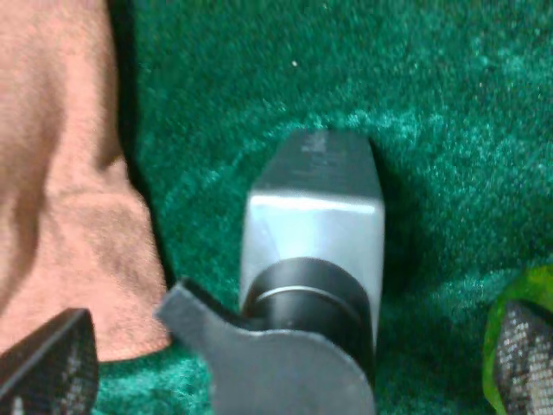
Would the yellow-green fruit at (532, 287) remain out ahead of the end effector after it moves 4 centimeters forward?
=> yes
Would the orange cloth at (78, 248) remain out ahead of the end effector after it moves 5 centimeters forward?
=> yes
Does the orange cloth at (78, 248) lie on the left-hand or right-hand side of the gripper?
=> left
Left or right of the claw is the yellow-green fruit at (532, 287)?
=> right
